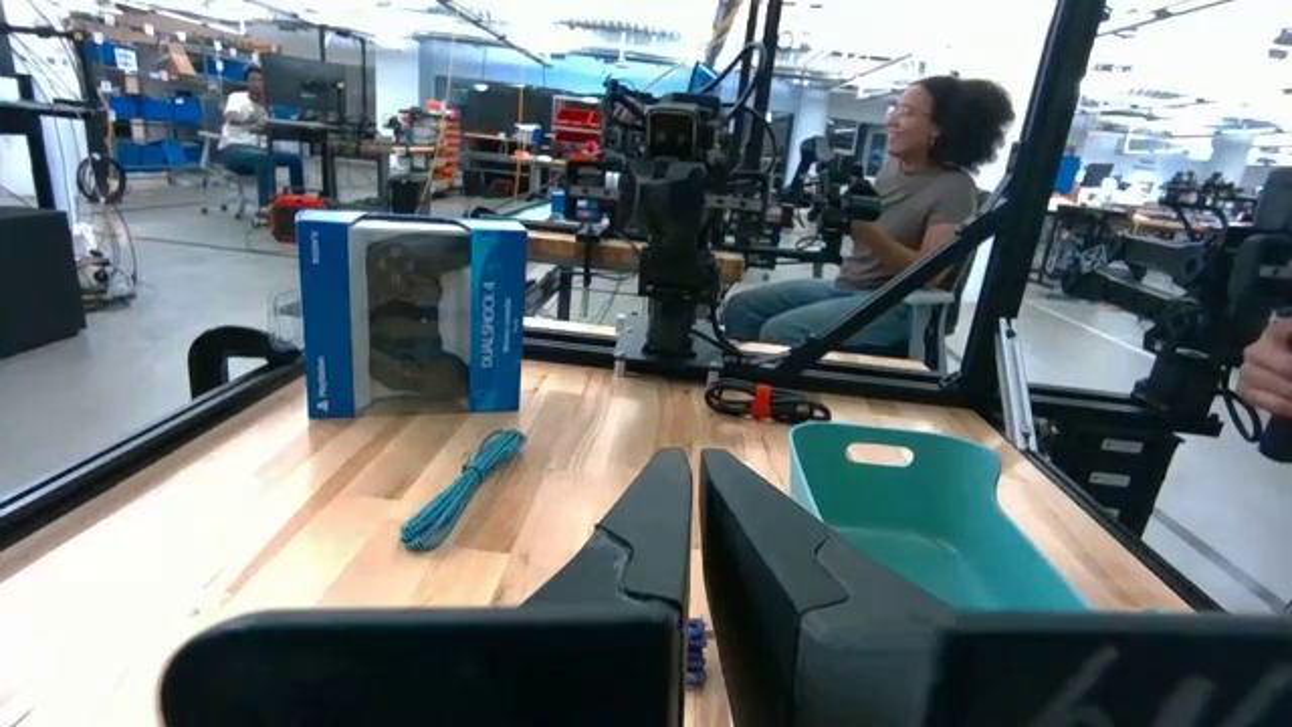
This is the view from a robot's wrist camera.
### What's the blue box near (410,279)'s width?
Approximately 17.5cm

### What's the distance from my viewpoint to the blue box near (410,279)?
Approximately 55.0cm

